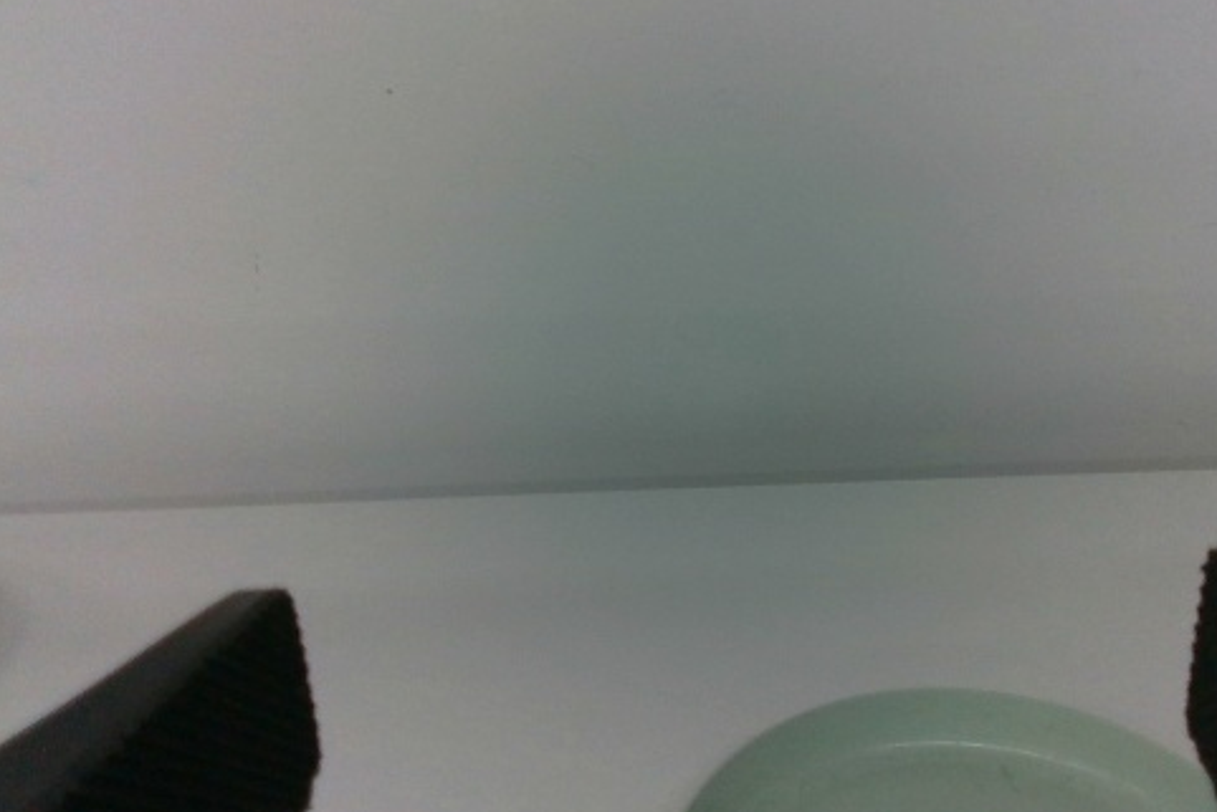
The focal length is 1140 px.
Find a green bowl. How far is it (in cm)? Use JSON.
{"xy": [901, 757], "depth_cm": 41.7}
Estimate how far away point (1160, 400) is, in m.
0.684
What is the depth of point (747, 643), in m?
0.483
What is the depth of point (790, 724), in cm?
41.8
